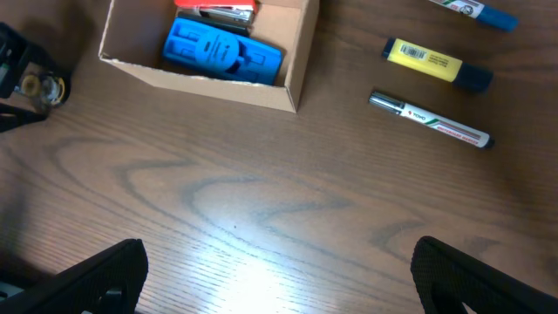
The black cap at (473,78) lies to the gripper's right.
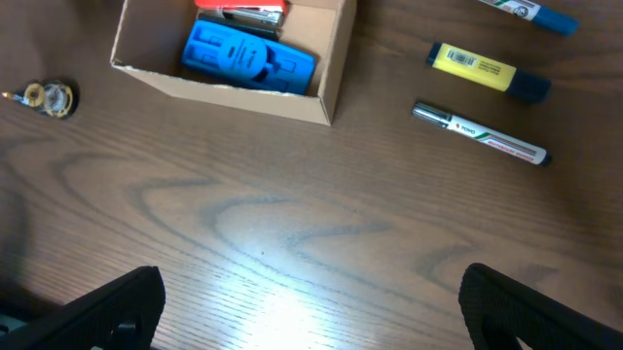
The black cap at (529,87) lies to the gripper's right.
